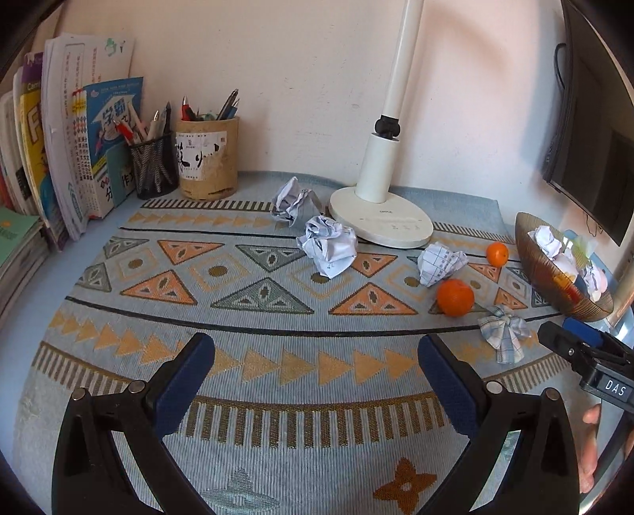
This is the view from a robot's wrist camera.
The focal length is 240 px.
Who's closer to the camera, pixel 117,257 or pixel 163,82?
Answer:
pixel 117,257
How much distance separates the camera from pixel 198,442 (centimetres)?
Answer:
10.6
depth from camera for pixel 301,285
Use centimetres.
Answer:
22.5
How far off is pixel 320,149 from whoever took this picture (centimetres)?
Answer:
37.7
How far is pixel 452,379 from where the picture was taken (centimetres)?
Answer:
7.0
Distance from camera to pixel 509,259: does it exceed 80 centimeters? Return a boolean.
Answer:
False
